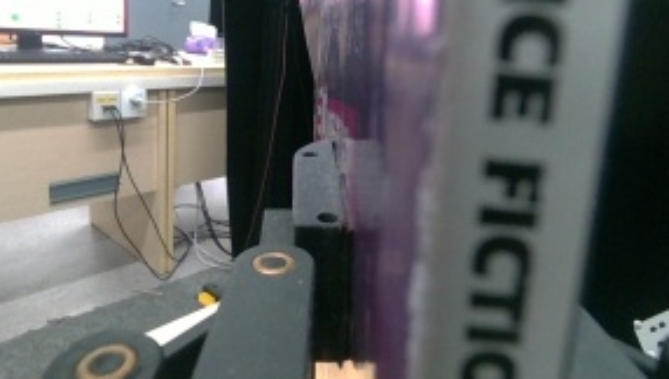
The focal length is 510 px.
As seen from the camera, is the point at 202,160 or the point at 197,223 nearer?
the point at 202,160

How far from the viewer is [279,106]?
5.008 ft

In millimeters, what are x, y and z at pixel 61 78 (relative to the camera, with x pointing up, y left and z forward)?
(304, 747, 1322)

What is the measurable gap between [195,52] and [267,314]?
211.8 cm

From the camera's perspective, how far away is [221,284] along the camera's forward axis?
5.824 ft

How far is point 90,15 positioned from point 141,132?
0.47 metres

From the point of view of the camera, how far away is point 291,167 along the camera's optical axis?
1.64 meters

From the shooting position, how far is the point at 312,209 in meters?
0.09

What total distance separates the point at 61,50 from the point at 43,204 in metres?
0.54

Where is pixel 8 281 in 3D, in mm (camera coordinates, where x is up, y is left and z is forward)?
(-304, 1072, 1615)

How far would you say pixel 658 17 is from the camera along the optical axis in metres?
0.88

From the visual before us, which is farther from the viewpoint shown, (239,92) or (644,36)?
(239,92)

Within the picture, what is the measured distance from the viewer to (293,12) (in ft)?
4.79

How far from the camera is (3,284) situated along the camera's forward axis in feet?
5.26

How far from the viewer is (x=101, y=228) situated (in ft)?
6.62

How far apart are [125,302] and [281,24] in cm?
99.6

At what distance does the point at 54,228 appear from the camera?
6.543ft

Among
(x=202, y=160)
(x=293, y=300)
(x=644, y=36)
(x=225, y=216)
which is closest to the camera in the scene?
(x=293, y=300)

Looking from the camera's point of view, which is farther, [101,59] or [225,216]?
[225,216]

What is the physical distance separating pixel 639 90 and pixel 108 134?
1.32 m

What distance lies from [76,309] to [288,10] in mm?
1112

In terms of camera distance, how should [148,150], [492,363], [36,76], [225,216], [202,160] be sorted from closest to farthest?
[492,363]
[36,76]
[148,150]
[202,160]
[225,216]

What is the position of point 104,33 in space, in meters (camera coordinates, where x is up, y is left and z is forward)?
(0.538, 0.798, 1.670)
